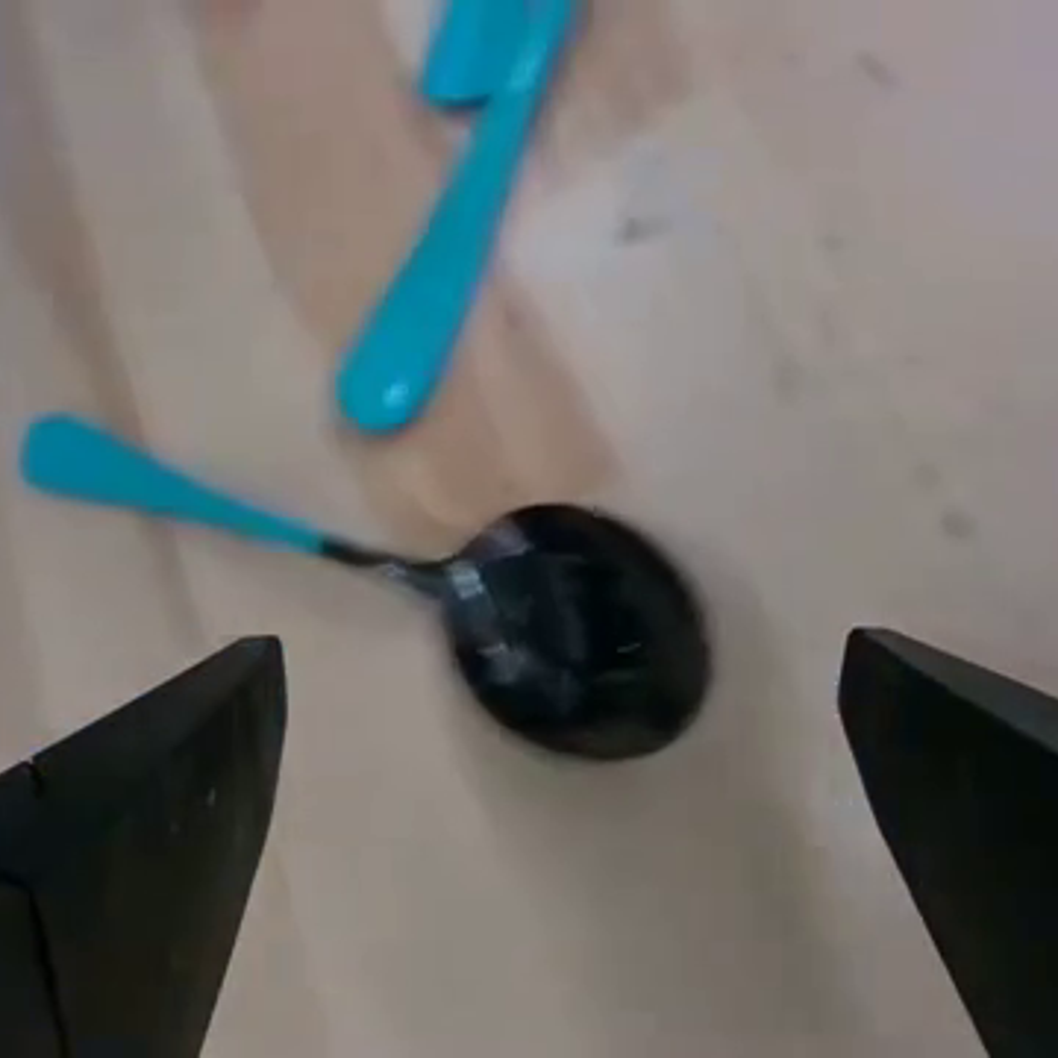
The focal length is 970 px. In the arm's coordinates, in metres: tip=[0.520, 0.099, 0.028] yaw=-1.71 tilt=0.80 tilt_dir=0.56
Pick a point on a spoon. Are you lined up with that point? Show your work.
Spoon: at (574, 624)
Going straight down, the gripper lands at: (626, 693)
Gap right in the image ≈ -0.008 m
Gap up in the image ≈ 0.010 m
Image right, in the arm's axes = (cos(yaw), sin(yaw)) = (cos(-1.71), sin(-1.71)) = (-0.139, -0.990)
Image up, in the arm's axes = (-sin(yaw), cos(yaw)) = (0.990, -0.139)
Move = gap right × image right + gap up × image up = -0.008 × (-0.139, -0.990) + 0.010 × (0.990, -0.139) = (0.011, 0.007) m
Target = tip + move = (0.520, 0.099) + (0.011, 0.007) = (0.531, 0.106) m
Length of the move = √(0.011² + 0.007²) = 0.013 m
Lined up (within 0.02 m)? 0.013 < 0.02, so yes
